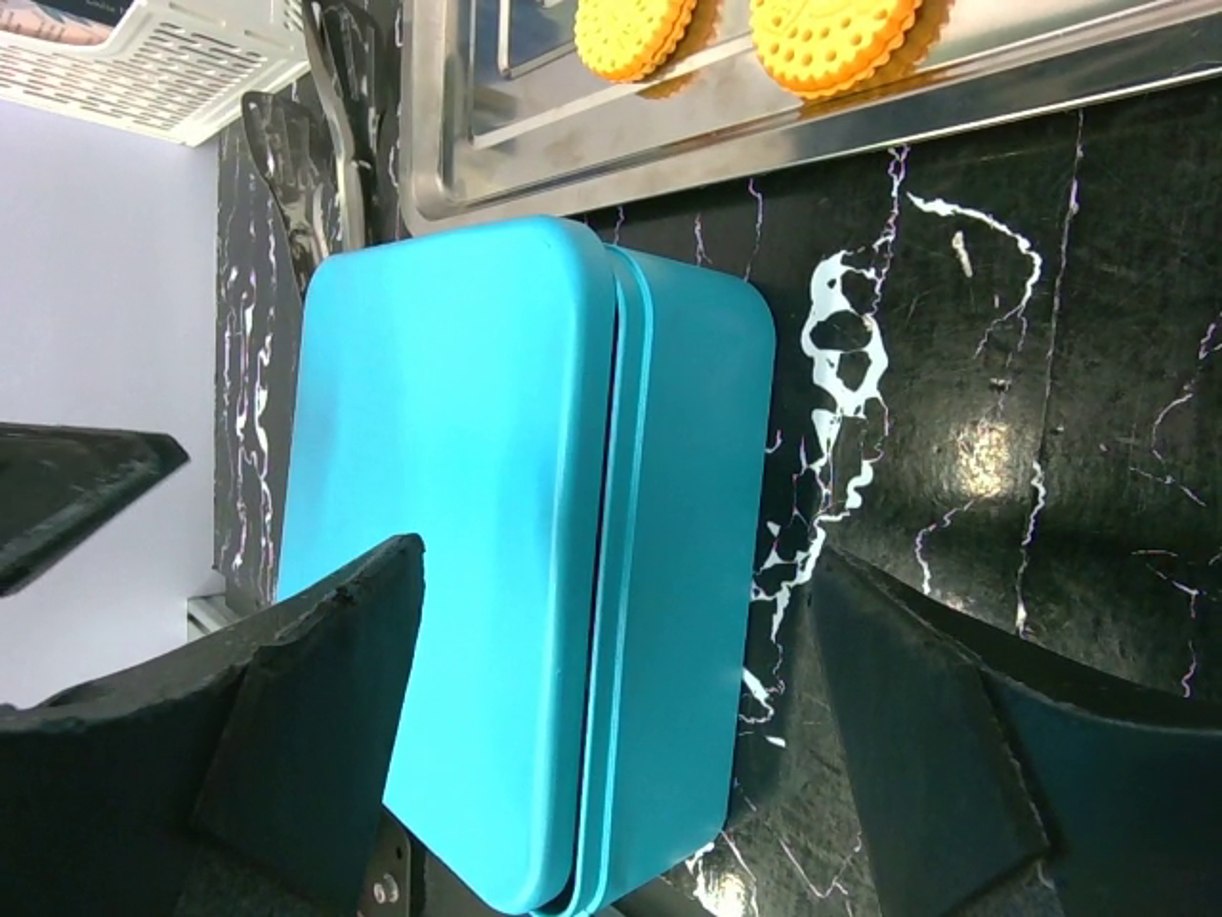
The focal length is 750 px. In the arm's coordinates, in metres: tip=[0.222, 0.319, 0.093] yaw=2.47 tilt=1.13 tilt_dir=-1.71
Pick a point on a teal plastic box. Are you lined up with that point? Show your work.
Teal plastic box: at (537, 396)
Spot straight below the gripper: (830, 540)
Gap right in the image ≈ -0.038 m
Gap up in the image ≈ 0.038 m
Image right, in the arm's axes = (cos(yaw), sin(yaw)) = (cos(2.47), sin(2.47)) = (-0.783, 0.622)
Image up, in the arm's axes = (-sin(yaw), cos(yaw)) = (-0.622, -0.783)
Move = gap right × image right + gap up × image up = -0.038 × (-0.783, 0.622) + 0.038 × (-0.622, -0.783) = (0.006, -0.053) m
Target = tip + move = (0.222, 0.319) + (0.006, -0.053) = (0.228, 0.266) m
Length of the move = √(0.006² + (-0.053)²) = 0.053 m
Lined up (within 0.02 m)? 0.053 ≥ 0.02, so no
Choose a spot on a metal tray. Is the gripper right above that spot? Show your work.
Metal tray: at (510, 128)
Spot straight below the gripper: (830, 540)
Gap right in the image ≈ -0.136 m
Gap up in the image ≈ 0.160 m
Image right, in the arm's axes = (cos(yaw), sin(yaw)) = (cos(2.47), sin(2.47)) = (-0.783, 0.622)
Image up, in the arm's axes = (-sin(yaw), cos(yaw)) = (-0.622, -0.783)
Move = gap right × image right + gap up × image up = -0.136 × (-0.783, 0.622) + 0.160 × (-0.622, -0.783) = (0.007, -0.210) m
Target = tip + move = (0.222, 0.319) + (0.007, -0.210) = (0.229, 0.109) m
Length of the move = √(0.007² + (-0.210)²) = 0.210 m
Lined up (within 0.02 m)? 0.210 ≥ 0.02, so no
